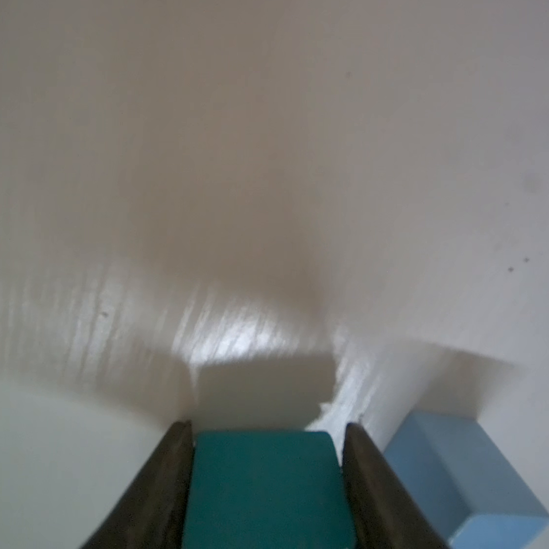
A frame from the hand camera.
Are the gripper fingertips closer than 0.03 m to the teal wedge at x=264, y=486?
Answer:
yes
